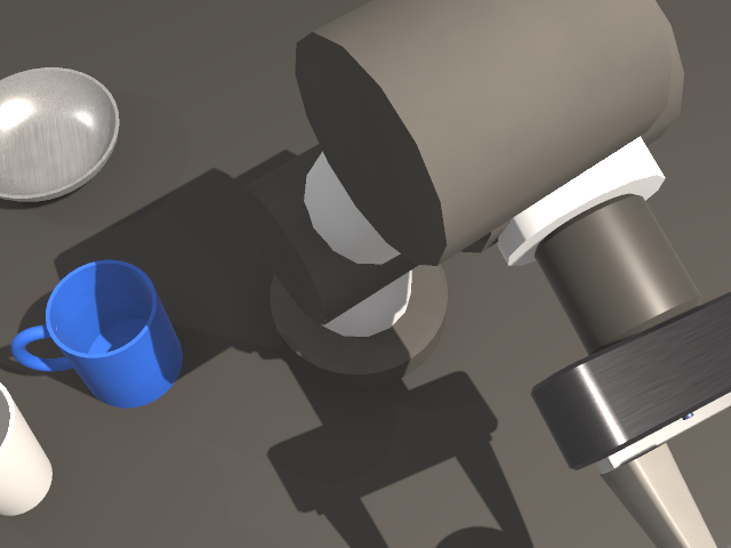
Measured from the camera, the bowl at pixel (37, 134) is 878mm away.
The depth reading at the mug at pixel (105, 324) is 773mm.
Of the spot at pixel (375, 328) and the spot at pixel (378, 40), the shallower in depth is the spot at pixel (378, 40).
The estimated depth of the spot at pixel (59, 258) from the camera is 817mm.
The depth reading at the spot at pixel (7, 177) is 853mm.
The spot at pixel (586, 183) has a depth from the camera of 410mm.
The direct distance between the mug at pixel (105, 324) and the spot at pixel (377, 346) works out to 222mm.
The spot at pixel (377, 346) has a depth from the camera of 728mm.
